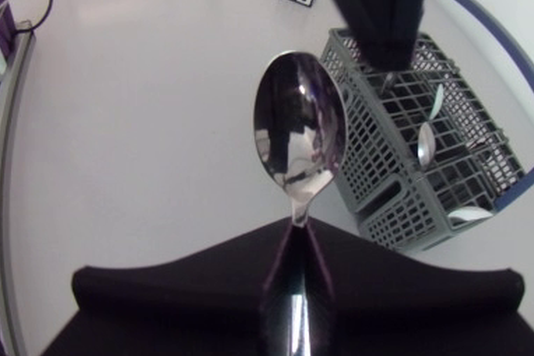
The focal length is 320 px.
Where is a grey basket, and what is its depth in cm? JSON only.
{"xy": [401, 197], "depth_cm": 24.9}
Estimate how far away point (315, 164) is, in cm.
9.3
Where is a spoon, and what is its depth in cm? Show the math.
Position in the image: (298, 106)
Endpoints: (255, 138), (345, 138)
Apparent size = 345 - 255 = 90 px
Actual size: about 2.7 cm
Depth = focal length * actual size / apparent size = 320 * 2.7 / 90 = 9.6 cm
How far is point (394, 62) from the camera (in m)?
0.085
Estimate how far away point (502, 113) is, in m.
0.542
